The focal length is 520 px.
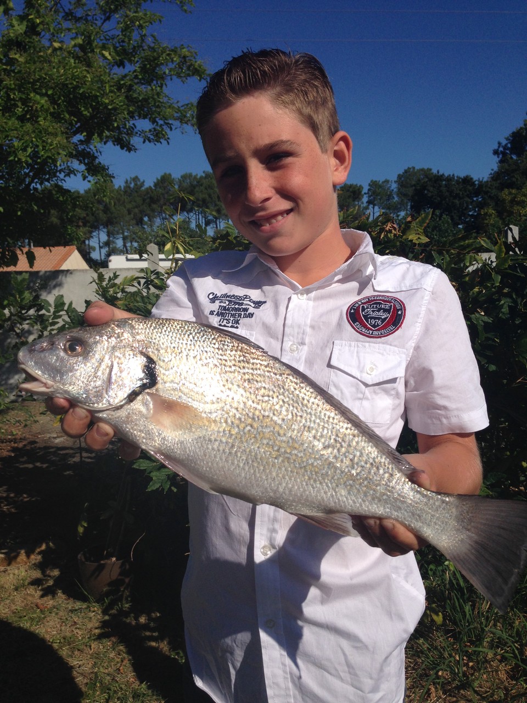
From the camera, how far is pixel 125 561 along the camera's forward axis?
4.46m

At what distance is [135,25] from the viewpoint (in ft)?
29.8

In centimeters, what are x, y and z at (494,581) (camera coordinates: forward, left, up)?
(157, -70, -69)

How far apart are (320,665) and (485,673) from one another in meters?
2.14

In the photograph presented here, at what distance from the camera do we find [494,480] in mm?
3094

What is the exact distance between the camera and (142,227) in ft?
253

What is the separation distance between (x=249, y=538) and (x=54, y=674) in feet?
9.14

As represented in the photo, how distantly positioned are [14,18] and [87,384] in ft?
25.9

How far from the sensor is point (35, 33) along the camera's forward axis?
8.11 meters

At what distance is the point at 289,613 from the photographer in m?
1.74

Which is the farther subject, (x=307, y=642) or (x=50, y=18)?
(x=50, y=18)

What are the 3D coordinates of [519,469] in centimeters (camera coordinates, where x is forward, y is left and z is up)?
(329, -162, -74)

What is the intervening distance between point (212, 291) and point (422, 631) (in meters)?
2.83

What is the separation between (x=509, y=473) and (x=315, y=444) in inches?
84.8

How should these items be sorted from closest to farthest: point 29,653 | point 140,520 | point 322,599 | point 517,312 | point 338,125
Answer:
1. point 322,599
2. point 338,125
3. point 517,312
4. point 29,653
5. point 140,520

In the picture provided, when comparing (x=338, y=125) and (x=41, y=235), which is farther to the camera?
(x=41, y=235)

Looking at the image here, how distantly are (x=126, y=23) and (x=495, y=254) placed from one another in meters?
8.59

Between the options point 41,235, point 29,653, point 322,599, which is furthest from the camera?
point 41,235

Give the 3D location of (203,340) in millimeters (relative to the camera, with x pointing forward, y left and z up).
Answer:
(1795, 206, 37)

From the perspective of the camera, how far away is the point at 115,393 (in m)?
1.79

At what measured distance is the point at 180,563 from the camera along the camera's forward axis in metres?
4.43

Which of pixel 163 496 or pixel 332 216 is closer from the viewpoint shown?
pixel 332 216

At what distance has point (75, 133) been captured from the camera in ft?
27.5
